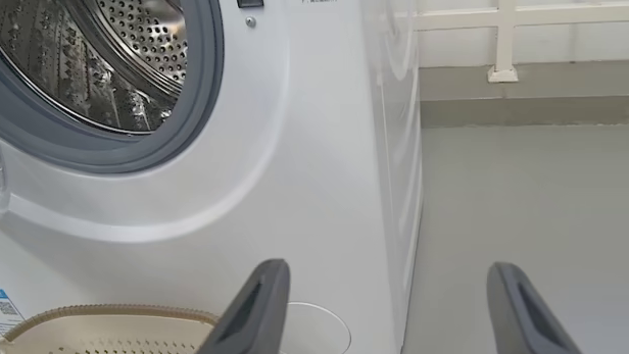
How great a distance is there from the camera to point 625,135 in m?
0.99

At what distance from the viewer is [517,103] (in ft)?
3.48

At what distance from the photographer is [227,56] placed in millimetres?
438

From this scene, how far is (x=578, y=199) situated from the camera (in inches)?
32.52

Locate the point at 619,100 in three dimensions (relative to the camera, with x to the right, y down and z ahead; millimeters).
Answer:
(642, -163, 999)

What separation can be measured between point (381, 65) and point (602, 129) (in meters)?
0.82

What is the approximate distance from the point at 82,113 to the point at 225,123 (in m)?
0.20

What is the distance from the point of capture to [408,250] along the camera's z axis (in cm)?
66.7

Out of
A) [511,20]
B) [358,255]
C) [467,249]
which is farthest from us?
[511,20]

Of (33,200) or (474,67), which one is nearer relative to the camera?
(33,200)

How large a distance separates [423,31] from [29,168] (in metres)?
0.90

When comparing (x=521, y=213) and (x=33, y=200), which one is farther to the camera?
(x=521, y=213)

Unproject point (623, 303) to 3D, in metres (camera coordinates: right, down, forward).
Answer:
(0.404, 0.166, 0.612)

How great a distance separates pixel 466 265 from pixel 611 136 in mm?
518

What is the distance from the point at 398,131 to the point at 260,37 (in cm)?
19.0

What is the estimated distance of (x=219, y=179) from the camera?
50.7 centimetres

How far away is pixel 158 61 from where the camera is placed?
2.296 ft

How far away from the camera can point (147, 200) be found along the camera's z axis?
55.2cm

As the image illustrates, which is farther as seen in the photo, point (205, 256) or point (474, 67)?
point (474, 67)

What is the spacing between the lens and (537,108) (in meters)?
1.05

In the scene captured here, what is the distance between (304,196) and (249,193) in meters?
0.06

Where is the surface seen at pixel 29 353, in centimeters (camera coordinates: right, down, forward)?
(-32.5, 20.2, 59.8)

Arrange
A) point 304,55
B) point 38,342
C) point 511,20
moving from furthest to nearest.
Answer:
point 511,20 > point 38,342 > point 304,55
